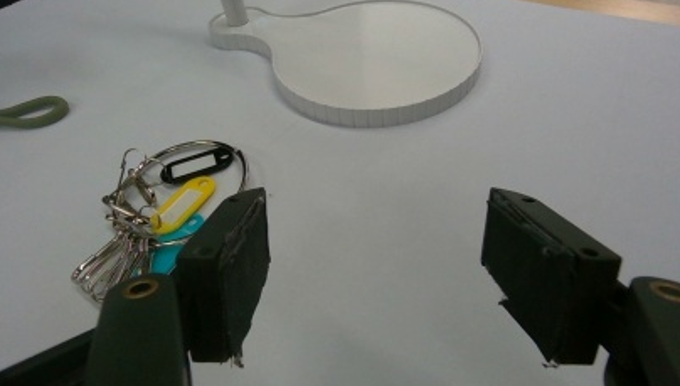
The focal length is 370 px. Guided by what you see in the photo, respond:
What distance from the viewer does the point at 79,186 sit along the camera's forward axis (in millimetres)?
249

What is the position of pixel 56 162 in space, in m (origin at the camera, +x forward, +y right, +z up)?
(0.266, -0.206, 0.022)

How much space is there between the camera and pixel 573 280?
6.8 cm

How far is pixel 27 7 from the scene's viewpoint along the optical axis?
453 mm

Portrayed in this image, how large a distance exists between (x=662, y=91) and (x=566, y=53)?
0.07 metres

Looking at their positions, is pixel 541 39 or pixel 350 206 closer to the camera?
pixel 350 206

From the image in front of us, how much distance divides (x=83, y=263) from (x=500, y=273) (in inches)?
8.34

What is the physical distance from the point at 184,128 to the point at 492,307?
0.24 metres

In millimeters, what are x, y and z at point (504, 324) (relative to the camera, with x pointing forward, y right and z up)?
(166, 75, -60)

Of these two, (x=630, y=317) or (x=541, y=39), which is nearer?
(x=630, y=317)

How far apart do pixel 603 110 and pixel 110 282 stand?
323mm

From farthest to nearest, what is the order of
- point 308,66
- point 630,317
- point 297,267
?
point 308,66 → point 297,267 → point 630,317

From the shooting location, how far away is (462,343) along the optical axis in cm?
16.3

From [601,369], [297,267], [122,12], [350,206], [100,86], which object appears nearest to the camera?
[601,369]

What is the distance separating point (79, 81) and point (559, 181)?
39.8cm

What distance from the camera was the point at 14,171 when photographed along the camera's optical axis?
0.27 metres

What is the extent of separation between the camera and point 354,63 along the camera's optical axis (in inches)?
11.33

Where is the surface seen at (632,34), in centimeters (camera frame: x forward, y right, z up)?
(29.7, 24.2, 13.1)

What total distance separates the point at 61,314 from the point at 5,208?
107 mm

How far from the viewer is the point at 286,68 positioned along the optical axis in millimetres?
292

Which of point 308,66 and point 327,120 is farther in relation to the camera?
point 308,66

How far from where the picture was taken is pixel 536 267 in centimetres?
7.9

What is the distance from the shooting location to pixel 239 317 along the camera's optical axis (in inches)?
3.02
